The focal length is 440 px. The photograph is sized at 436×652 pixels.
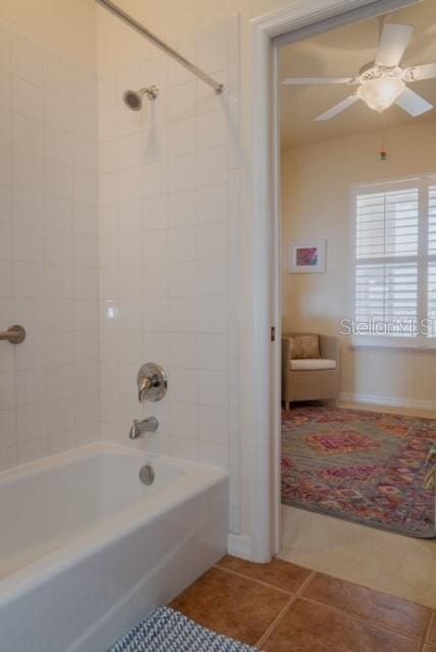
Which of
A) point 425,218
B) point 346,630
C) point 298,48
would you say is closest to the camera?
point 346,630

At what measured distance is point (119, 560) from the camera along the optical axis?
1363mm

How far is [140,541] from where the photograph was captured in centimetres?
144

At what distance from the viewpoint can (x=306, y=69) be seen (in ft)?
11.1

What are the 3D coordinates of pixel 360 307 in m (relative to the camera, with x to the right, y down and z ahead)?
(1.54, -0.20, 4.75)

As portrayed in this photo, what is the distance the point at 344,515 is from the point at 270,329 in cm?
112

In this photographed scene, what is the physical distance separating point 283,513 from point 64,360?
1.36 meters

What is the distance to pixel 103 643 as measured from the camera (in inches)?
52.1

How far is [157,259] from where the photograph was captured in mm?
2088

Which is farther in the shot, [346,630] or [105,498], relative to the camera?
[105,498]

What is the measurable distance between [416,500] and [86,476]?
175 cm

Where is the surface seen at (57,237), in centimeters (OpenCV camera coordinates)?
(-76, -42, 208)

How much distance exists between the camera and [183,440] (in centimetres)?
203

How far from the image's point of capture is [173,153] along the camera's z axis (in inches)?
79.0

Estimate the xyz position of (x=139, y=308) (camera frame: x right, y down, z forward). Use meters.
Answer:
(-0.39, -0.09, 2.17)

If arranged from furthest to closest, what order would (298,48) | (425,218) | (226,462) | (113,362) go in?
(425,218) → (298,48) → (113,362) → (226,462)

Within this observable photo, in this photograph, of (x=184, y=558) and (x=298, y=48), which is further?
(x=298, y=48)

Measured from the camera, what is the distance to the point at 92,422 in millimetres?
2293

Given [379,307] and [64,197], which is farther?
[379,307]

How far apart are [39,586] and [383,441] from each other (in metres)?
2.91

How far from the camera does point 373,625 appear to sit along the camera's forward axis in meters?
1.47

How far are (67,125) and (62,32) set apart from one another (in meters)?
0.43

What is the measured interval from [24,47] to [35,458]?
182 centimetres
